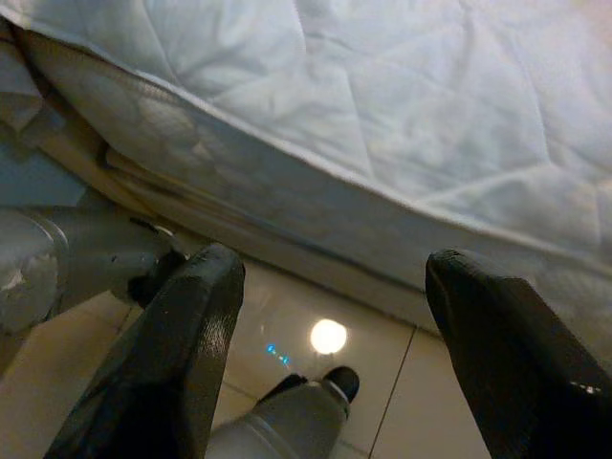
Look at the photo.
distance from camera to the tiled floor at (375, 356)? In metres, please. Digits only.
0.746
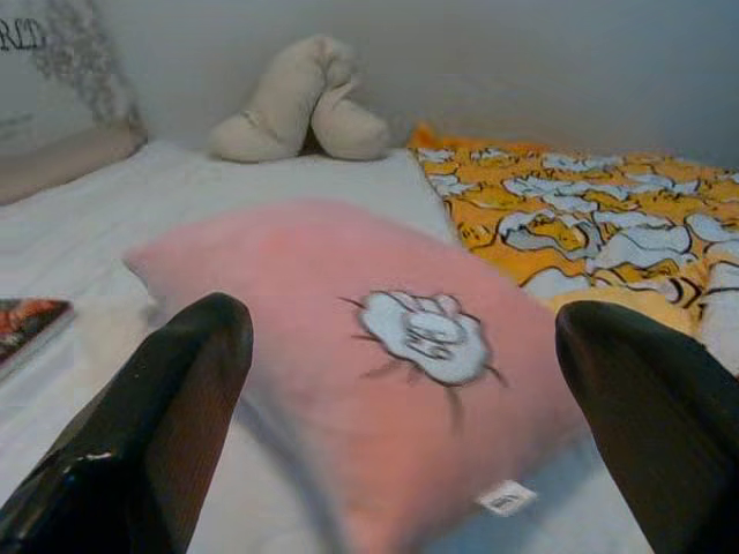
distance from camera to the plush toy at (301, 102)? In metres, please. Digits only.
1.213
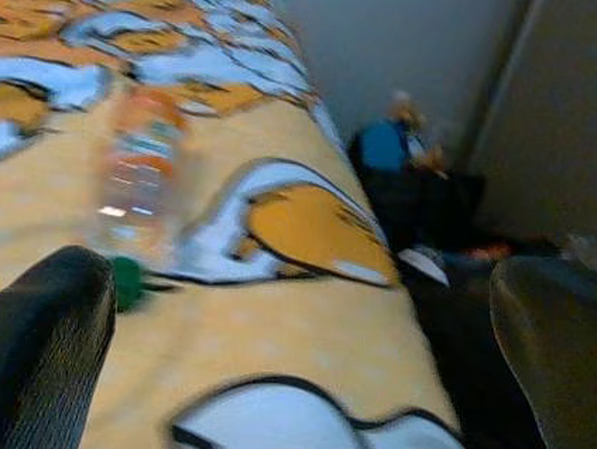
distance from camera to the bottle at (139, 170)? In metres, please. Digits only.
0.350
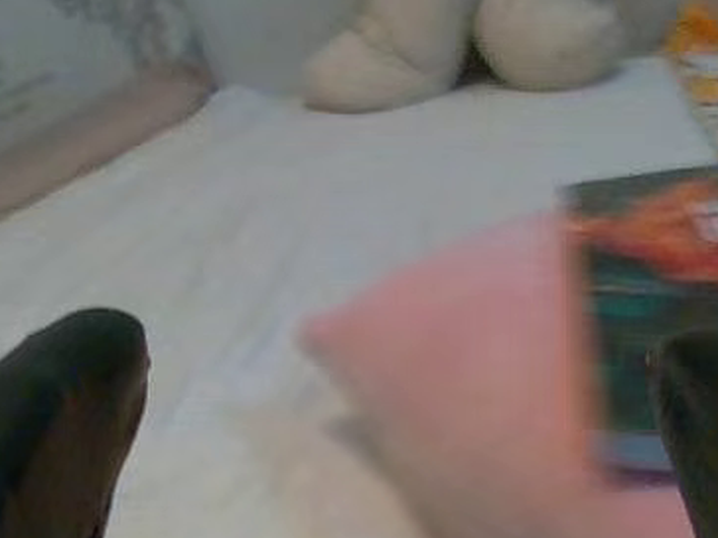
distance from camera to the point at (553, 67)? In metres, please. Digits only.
1.109
